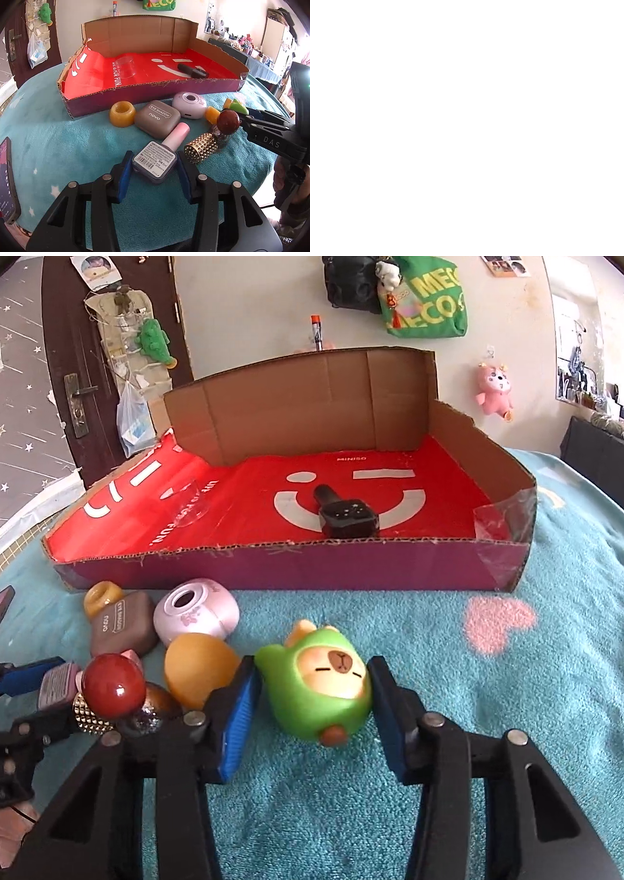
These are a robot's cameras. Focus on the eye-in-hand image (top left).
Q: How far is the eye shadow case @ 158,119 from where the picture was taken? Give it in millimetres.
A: Close to 138 millimetres.
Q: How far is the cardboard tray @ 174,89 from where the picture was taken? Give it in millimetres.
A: Close to 171 millimetres.
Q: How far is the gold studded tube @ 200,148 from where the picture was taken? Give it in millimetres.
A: Close to 108 millimetres.
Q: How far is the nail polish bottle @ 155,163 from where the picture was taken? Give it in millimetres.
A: Close to 99 millimetres.
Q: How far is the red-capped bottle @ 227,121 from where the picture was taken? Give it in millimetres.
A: Close to 102 millimetres.
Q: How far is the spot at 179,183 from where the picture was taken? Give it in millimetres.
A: Close to 106 millimetres.
